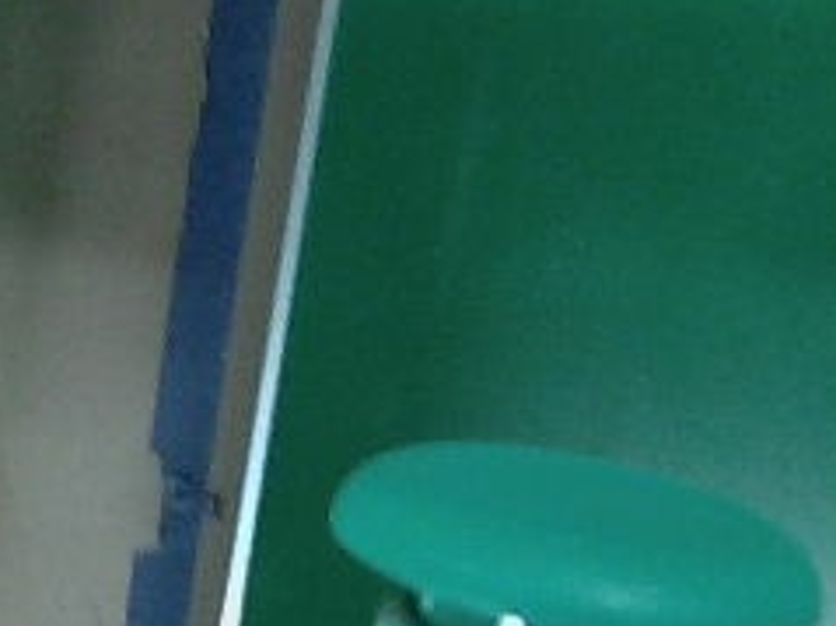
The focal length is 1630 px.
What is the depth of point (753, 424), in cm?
18.7
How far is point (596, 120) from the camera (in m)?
0.181
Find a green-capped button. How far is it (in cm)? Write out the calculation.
Location: (589, 550)
Edges: (332, 514), (817, 584)
Apparent size = sqrt((817 - 332)^2 + (584 - 514)^2) = 490 px
True size ≈ 4.4 cm
Distance = focal length * true size / apparent size = 1630 * 4.4 / 490 = 14.6 cm
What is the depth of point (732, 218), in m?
0.183
